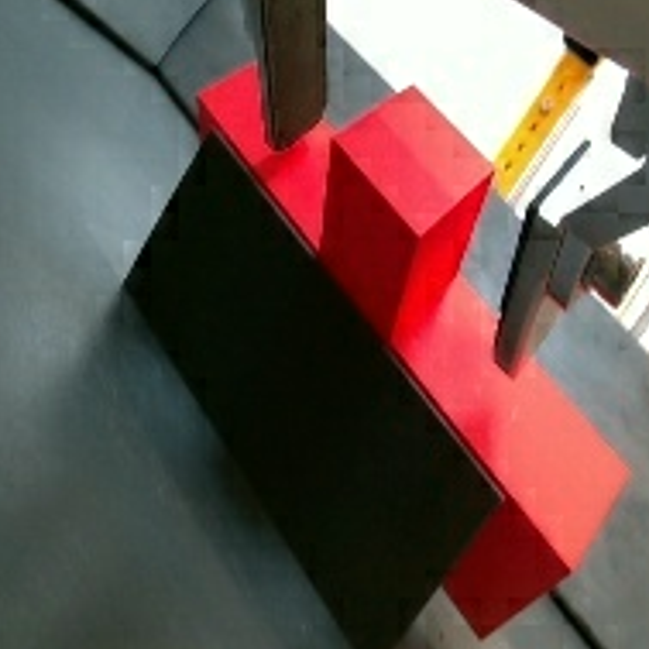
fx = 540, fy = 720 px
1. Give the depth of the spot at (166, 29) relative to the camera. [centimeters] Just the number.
49.6
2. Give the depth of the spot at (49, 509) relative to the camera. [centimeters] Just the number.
9.9
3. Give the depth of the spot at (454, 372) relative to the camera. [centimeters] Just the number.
14.5
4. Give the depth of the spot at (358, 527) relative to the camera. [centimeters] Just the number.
14.1
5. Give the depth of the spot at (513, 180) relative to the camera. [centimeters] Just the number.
53.4
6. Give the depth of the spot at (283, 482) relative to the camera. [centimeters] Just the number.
15.1
